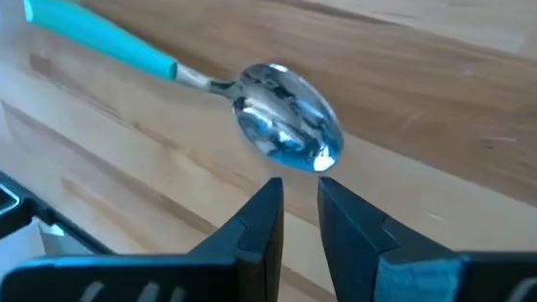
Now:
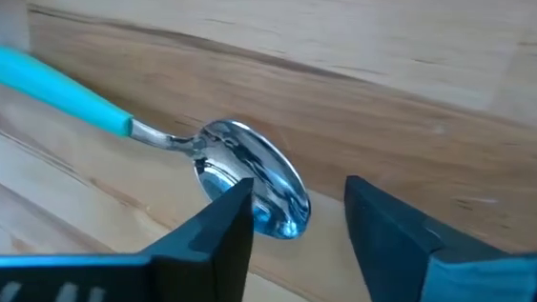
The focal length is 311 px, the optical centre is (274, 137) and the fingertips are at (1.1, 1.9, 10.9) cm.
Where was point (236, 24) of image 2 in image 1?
out of view
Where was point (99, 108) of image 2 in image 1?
[147, 52]
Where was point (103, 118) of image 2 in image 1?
[151, 62]
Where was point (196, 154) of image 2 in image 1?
[237, 96]
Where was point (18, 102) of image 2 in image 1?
[69, 51]
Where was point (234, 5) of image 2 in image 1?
out of view
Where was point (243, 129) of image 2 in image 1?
[282, 71]
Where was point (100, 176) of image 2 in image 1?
[143, 121]
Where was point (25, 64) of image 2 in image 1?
[77, 12]
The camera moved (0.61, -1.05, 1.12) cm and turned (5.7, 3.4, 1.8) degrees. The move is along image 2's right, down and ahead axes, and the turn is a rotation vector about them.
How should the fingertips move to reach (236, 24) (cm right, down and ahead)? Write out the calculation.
Same point in image 1: out of view, so can't triangulate
Estimated depth ≈ 10.9 cm
Right of the camera = (x - centre x) × depth / focal length = (236 - 274) × 10.9 / 311 = -1.3 cm
Down from the camera = (y - centre y) × depth / focal length = (24 - 137) × 10.9 / 311 = -4.0 cm
From the fingertips = (right, down, depth) - fingertips = (-1.3, -4.0, 10.9) - (1.1, 1.9, 10.9) = (-2.4, -5.9, 0.0) cm
Between the fingers? no
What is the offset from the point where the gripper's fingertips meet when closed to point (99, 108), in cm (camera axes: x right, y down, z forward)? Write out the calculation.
Same point in image 1: (147, 52)
Lens distortion: small
With the camera's turn undone = (147, 52) rotated by (-5.7, -3.4, -1.8) degrees = (126, 87)
Parallax in x = 126 - 99 = 27 px
Pixels from centre = 126 - 274 = -148 px
Depth = (focal length × move right - pixels from centre × move ahead) / parallax = (311 × 0.61 - (-148) × 1.12) / 27 = (189.71 - (-165.76)) / 27 = 355.47 / 27 = 13.2 cm
Right of the camera = (x - centre x) × depth / focal length = (99 - 274) × 13.2 / 311 = -7.4 cm
Down from the camera = (y - centre y) × depth / focal length = (108 - 137) × 13.2 / 311 = -1.2 cm
From the fingertips = (right, down, depth) - fingertips = (-7.4, -1.2, 13.2) - (1.1, 1.9, 10.9) = (-8.5, -3.1, 2.3) cm
Between the fingers? no
